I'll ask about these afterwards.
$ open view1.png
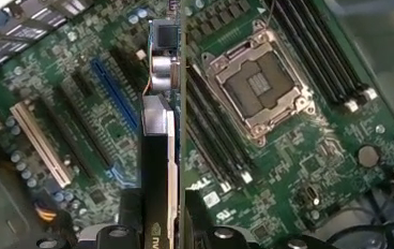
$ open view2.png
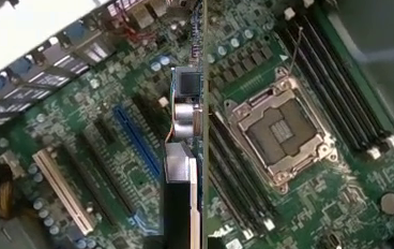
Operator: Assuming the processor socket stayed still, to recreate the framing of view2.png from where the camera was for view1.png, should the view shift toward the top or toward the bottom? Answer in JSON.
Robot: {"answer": "toward the top"}
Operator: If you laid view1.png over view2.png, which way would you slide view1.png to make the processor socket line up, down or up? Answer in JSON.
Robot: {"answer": "down"}
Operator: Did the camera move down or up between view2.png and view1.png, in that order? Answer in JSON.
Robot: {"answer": "down"}
